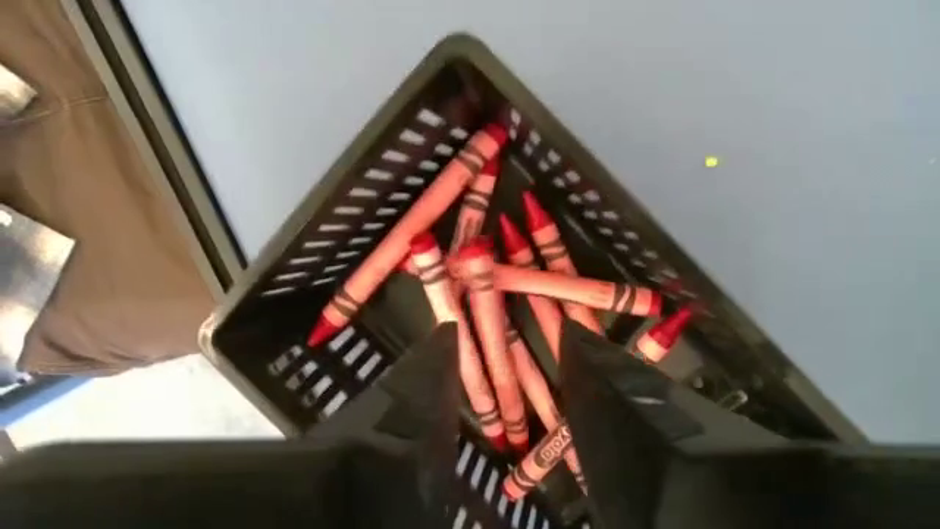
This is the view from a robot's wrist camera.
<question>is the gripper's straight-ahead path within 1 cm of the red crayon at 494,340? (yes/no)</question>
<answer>No.</answer>
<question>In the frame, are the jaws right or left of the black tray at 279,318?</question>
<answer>Right.</answer>
